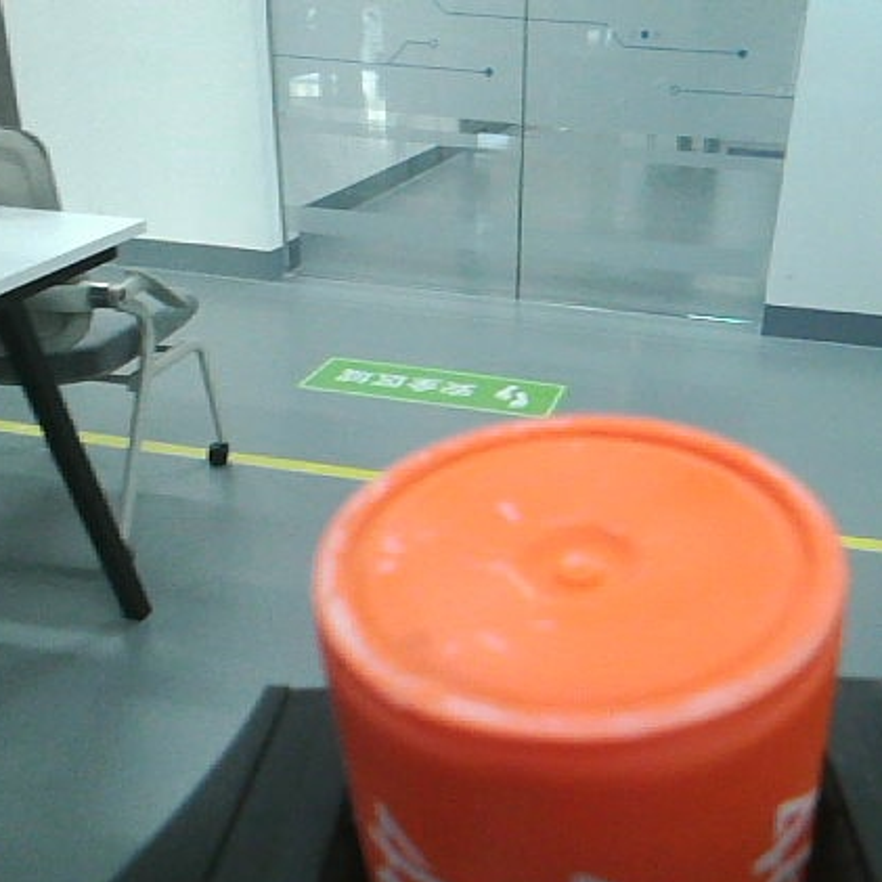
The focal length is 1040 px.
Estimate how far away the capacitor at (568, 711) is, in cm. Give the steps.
Real size ≈ 3.9 cm
Endpoints: (336, 711), (832, 711)
Apparent size = 832 - 336 = 496 px
Depth = focal length * real size / apparent size = 1040 * 3.9 / 496 = 8.2 cm
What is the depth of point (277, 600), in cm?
200.0
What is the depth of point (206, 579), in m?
2.055
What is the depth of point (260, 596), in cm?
201.2
